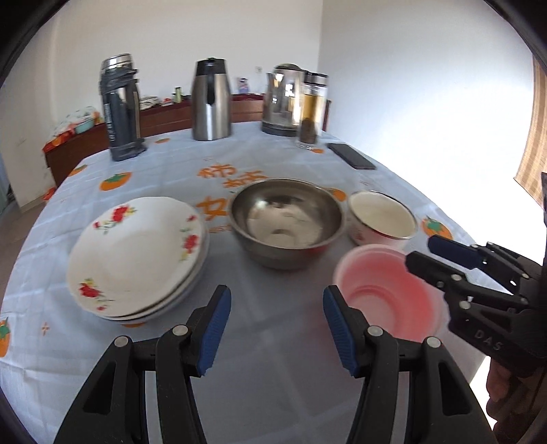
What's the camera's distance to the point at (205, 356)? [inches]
2.7 in.
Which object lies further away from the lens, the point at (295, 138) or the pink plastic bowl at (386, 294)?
The point at (295, 138).
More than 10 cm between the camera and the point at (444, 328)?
Yes.
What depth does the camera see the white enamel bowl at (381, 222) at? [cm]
27.8 cm.
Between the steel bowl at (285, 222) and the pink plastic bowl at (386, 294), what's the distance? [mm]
145 mm.
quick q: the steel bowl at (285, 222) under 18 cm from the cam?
No.
